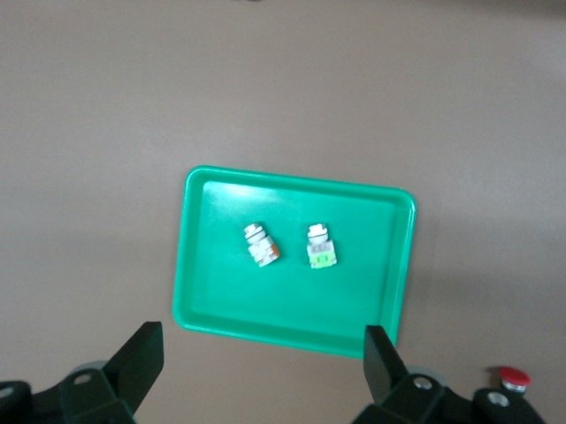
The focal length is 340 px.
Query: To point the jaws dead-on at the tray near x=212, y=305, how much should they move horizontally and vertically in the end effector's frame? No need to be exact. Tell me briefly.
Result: Move 11 cm left and 11 cm down.
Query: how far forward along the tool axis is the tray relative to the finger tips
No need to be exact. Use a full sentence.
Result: Moving straight along its axis, the tool tip reaches the level of the tray after 37 cm.
